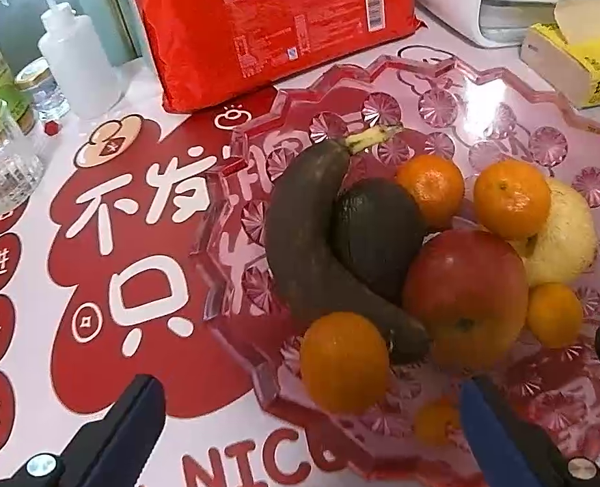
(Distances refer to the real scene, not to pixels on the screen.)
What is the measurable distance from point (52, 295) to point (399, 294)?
0.24m

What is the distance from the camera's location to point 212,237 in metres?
0.20

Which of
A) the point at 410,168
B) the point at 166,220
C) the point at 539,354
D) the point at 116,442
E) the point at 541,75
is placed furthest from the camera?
the point at 541,75

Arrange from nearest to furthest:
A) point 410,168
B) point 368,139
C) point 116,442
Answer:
1. point 116,442
2. point 368,139
3. point 410,168

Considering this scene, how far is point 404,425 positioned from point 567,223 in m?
0.13

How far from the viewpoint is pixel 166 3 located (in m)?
0.28

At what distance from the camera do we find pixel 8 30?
340 mm

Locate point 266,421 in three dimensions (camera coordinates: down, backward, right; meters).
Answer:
(0.095, -0.210, -0.018)

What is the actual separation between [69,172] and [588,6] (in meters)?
0.54

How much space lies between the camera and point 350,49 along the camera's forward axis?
0.39 metres

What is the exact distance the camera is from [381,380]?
0.480 ft

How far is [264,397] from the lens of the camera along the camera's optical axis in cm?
15.0

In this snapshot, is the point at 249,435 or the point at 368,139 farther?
the point at 368,139

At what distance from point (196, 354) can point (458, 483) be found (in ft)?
0.54

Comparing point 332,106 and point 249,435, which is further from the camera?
point 332,106

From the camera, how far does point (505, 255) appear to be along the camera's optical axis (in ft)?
0.60

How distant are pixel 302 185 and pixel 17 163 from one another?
0.30 metres

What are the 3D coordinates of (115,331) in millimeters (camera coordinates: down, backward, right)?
(56, -250, -120)

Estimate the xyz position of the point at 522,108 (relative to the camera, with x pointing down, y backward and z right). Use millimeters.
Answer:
(-97, -257, 156)

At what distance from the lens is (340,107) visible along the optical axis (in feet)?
0.89

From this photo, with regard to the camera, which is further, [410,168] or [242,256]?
[410,168]

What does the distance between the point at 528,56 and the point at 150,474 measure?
1.627 feet

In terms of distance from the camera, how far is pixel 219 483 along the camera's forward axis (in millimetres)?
192
